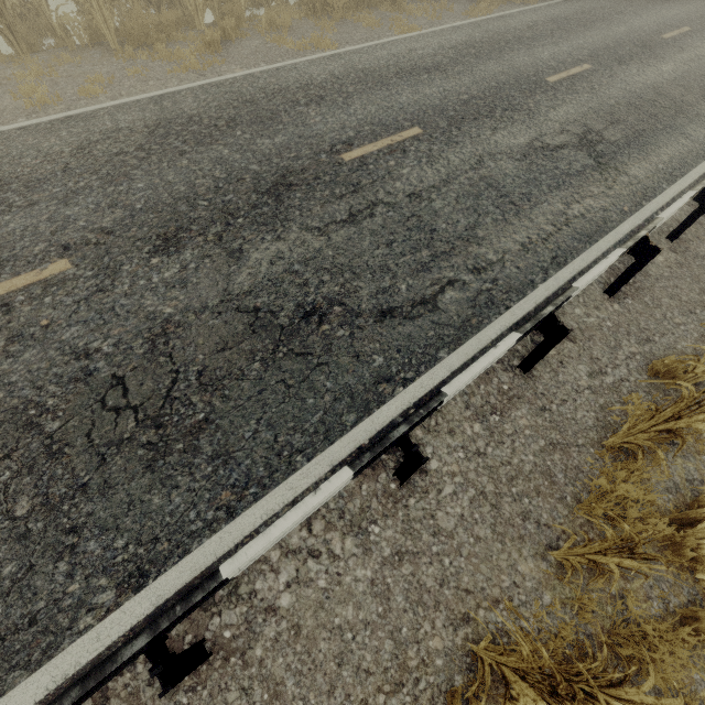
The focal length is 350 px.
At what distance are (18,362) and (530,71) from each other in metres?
10.9

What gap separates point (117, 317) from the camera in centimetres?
380

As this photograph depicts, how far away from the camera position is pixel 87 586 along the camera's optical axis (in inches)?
105

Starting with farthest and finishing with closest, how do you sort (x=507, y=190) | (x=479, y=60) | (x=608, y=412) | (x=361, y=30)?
(x=361, y=30), (x=479, y=60), (x=507, y=190), (x=608, y=412)

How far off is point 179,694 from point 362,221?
16.8ft

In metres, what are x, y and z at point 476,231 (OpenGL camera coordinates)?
(1.79, 1.74, -5.09)

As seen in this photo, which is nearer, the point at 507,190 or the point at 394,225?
the point at 394,225

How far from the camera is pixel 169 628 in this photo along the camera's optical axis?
6.83 feet

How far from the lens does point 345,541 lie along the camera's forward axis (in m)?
3.11

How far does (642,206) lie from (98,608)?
8.65 m

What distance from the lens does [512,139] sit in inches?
254

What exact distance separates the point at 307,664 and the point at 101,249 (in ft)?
15.7

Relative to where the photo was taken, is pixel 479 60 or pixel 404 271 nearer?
pixel 404 271

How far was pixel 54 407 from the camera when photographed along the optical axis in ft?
10.7

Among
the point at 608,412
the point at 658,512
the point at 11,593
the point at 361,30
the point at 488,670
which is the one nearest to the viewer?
the point at 488,670

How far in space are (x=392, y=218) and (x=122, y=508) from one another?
4571 mm

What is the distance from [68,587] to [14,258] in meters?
3.67

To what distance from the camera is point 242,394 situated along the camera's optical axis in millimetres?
3523

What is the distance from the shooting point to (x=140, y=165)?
5184 millimetres

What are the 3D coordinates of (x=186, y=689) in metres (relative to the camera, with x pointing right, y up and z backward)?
(-1.20, -2.43, -2.54)

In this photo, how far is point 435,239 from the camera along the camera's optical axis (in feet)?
16.1

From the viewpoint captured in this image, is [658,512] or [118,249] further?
[118,249]

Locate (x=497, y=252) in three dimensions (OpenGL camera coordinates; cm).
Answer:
(203, 139, -493)
